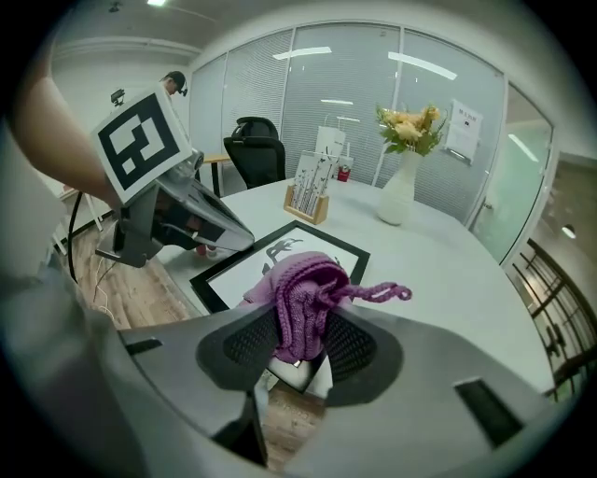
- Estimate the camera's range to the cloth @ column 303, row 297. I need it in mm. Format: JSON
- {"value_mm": 93}
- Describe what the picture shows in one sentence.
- A gripper holds a purple knitted or cloth item near a white table with a black-framed picture, a white vase of flowers and a wooden holder on it, while a second gripper with a black-and-white marker is at the left, in a room with glass partitions.
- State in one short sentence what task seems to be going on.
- A gripper is picking up or moving a bunched purple cloth item at a table.
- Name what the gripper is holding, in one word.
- Cloth
